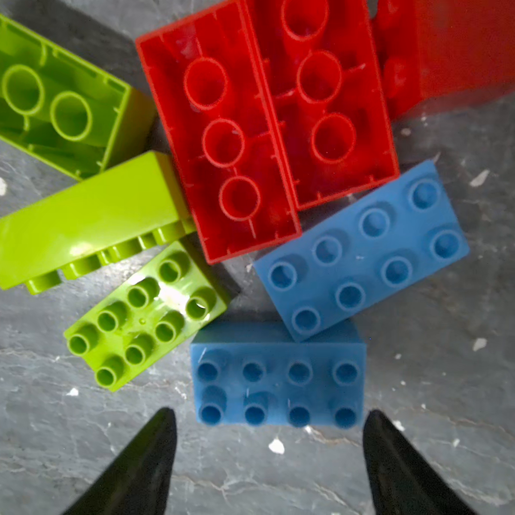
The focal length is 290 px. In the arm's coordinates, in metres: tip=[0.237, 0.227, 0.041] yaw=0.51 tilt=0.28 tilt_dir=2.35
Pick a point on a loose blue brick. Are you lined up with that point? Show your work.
Loose blue brick: at (277, 374)
Where the gripper would land: (271, 398)
Error right in the picture ≈ 0.002 m
Error up in the picture ≈ 0.009 m
Picture right, in the arm's axes = (cos(yaw), sin(yaw)) = (cos(0.51), sin(0.51)) = (0.873, 0.488)
Picture up, in the arm's axes = (-sin(yaw), cos(yaw)) = (-0.488, 0.873)
Move = error right × picture right + error up × picture up = 0.002 × (0.873, 0.488) + 0.009 × (-0.488, 0.873) = (-0.003, 0.009) m
Goal = tip + move = (0.237, 0.227) + (-0.003, 0.009) = (0.234, 0.236) m
Length of the move = √((-0.003)² + 0.009²) = 0.009 m
Lined up (within 0.02 m)? 0.009 < 0.02, so yes
